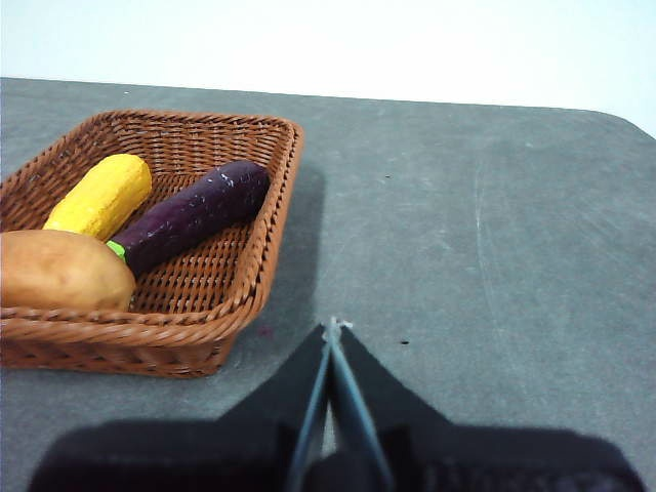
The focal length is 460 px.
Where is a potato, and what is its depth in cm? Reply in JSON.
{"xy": [62, 271], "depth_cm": 23.3}
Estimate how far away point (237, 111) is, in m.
0.65
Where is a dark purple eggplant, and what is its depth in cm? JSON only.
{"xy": [190, 215], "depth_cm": 32.8}
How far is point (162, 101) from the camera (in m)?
0.66
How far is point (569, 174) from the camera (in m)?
0.52
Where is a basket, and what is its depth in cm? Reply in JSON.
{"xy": [241, 292], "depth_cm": 22.6}
